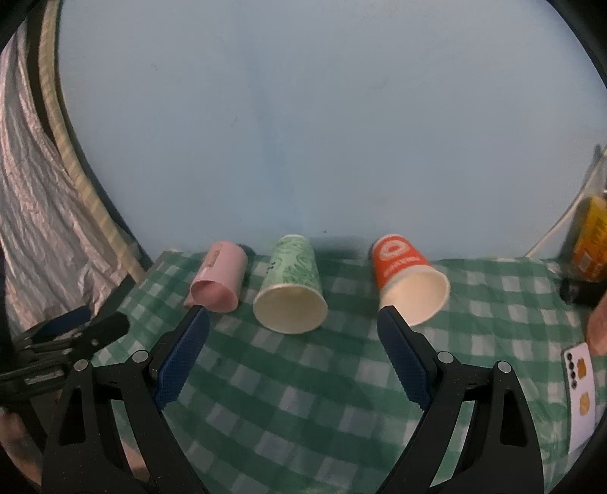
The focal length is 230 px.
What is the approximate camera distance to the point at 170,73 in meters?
0.24

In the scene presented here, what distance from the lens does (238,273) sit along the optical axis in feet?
1.17

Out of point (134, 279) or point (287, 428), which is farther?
point (134, 279)

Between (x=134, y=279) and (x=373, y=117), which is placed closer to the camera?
(x=373, y=117)

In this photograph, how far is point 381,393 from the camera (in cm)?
20.9

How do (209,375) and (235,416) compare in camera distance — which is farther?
(209,375)

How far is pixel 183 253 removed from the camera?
51.2 centimetres

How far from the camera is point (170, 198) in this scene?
431mm

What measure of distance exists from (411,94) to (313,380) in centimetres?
35.9

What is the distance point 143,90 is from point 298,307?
431 mm

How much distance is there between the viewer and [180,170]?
1.245 ft

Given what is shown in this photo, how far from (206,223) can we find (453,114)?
0.47 metres

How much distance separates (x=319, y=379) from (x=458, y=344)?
0.18 m

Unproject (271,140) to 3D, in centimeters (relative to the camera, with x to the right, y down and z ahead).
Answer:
(-3.8, -15.5, 30.6)

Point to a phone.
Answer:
[582, 395]

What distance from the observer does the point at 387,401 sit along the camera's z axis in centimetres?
19.9

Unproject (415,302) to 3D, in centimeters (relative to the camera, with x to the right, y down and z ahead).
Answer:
(14.4, 6.4, 25.5)

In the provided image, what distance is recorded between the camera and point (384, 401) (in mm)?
200
